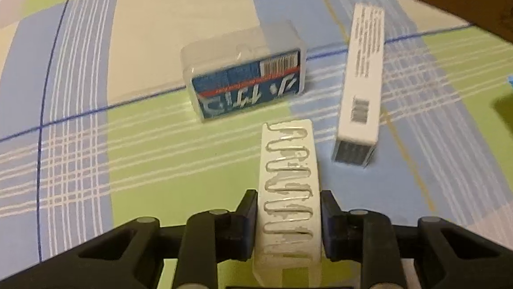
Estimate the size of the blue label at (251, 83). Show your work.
Physical size: about 7.5 cm
Opposite edges: (197, 99), (299, 69)
Size in pixels = sqrt((299 - 197)^2 + (99 - 69)^2) = 106 px
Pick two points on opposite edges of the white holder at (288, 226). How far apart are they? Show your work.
Physical size: about 2.5 cm
Opposite edges: (258, 202), (319, 204)
Size in pixels = sqrt((319 - 258)^2 + (204 - 202)^2) = 61 px
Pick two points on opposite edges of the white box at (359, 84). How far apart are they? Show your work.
Physical size: about 2.6 cm
Opposite edges: (344, 82), (381, 87)
Size in pixels = sqrt((381 - 344)^2 + (87 - 82)^2) = 37 px
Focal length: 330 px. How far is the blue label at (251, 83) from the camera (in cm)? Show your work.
Depth = focal length * physical size / size in pixels = 330 * 7.5 / 106 = 23.3 cm
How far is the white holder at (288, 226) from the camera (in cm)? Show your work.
Depth = focal length * physical size / size in pixels = 330 * 2.5 / 61 = 13.5 cm
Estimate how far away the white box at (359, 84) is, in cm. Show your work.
Depth = focal length * physical size / size in pixels = 330 * 2.6 / 37 = 23.2 cm
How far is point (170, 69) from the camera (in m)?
0.271
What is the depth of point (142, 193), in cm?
21.7
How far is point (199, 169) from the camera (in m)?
0.228
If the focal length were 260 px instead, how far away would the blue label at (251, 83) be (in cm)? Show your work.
Depth = focal length * physical size / size in pixels = 260 * 7.5 / 106 = 18.4 cm
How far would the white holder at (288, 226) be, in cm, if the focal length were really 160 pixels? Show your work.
Depth = focal length * physical size / size in pixels = 160 * 2.5 / 61 = 6.6 cm
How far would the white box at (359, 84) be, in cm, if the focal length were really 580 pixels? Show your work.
Depth = focal length * physical size / size in pixels = 580 * 2.6 / 37 = 40.8 cm
